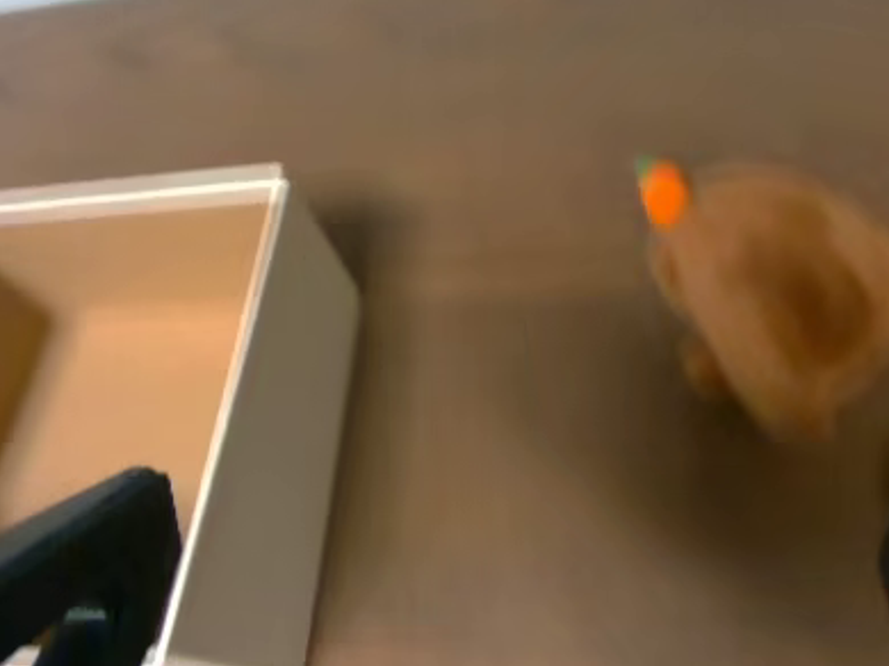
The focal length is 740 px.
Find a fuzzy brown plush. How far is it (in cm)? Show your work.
Location: (789, 283)
Endpoints: (673, 224), (882, 370)
Size in pixels = sqrt((882 - 673)^2 + (370 - 224)^2) = 255 px
Physical size: about 9.9 cm
Distance = focal length * physical size / size in pixels = 740 * 9.9 / 255 = 28.7 cm
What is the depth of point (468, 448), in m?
0.34
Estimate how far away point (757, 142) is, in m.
0.40
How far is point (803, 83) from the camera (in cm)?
42.2
